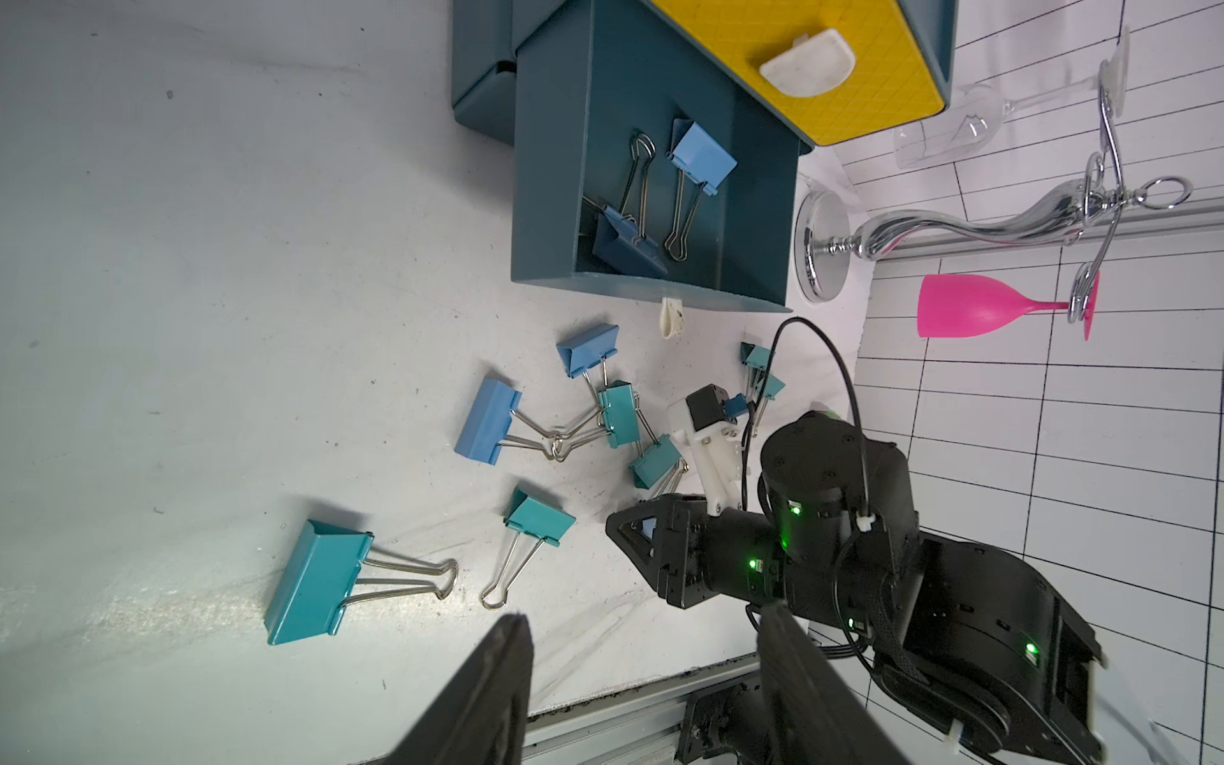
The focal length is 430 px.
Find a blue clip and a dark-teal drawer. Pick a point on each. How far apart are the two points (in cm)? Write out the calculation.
Blue clip: at (588, 349), depth: about 34.6 cm
Dark-teal drawer: at (580, 97), depth: about 17.4 cm
Offset across the image: about 8.4 cm
Depth offset = 34.6 - 17.4 = 17.2 cm
Total distance = sqrt(offset across the image^2 + depth offset^2) = sqrt(8.4^2 + 17.2^2) = 19.1 cm
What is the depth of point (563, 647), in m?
0.364
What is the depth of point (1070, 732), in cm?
18.8
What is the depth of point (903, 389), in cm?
81.6
